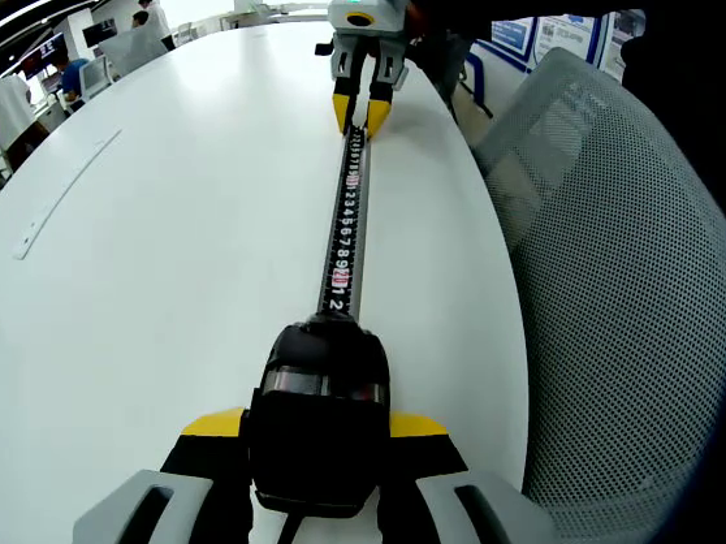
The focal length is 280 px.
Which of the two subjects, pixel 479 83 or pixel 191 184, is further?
pixel 479 83

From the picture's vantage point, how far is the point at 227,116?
0.319 metres

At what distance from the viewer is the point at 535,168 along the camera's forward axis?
0.252m

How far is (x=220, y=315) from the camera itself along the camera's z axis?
0.168 metres

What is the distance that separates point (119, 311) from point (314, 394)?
7.61 inches

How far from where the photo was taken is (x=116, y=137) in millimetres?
301

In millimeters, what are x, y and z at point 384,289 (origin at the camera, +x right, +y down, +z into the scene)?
(15, 12, 194)

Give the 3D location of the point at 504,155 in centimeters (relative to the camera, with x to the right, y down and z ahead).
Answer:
(18.3, -14.6, 29.7)

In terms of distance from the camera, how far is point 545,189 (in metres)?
0.236

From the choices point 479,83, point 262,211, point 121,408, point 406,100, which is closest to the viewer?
point 121,408

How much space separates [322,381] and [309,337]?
0.058ft

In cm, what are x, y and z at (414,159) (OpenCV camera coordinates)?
(5.9, -12.4, 28.6)

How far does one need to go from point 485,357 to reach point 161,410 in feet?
0.724

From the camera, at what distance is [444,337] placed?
0.179m

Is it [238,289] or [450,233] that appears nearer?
[238,289]

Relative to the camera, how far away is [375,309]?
0.185 m

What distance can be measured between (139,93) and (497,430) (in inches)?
36.80

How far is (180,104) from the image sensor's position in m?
0.355

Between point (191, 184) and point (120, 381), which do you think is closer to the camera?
point (120, 381)

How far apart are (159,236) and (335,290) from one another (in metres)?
0.167

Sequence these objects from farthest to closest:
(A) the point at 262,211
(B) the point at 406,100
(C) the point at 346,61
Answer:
(B) the point at 406,100 → (C) the point at 346,61 → (A) the point at 262,211

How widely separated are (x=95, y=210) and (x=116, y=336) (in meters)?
0.192

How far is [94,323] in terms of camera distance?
0.470ft
